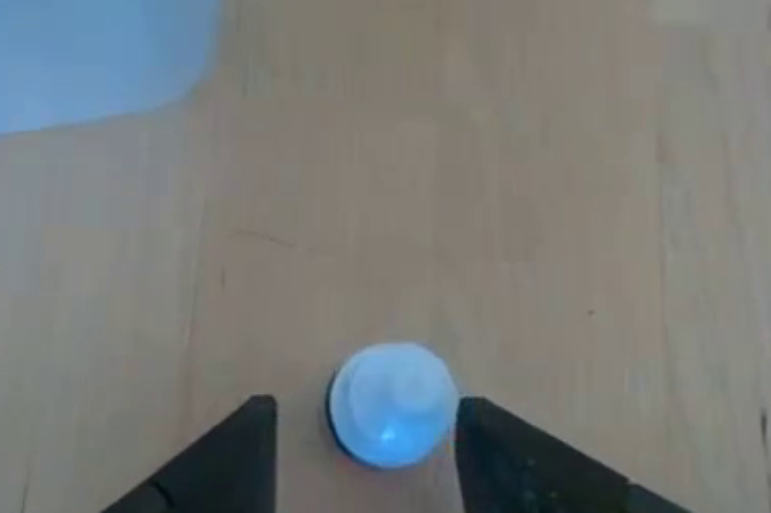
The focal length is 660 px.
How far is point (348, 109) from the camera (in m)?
0.140
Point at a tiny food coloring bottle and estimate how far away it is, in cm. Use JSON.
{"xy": [393, 401], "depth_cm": 11.5}
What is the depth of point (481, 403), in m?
0.105
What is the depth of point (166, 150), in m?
0.137
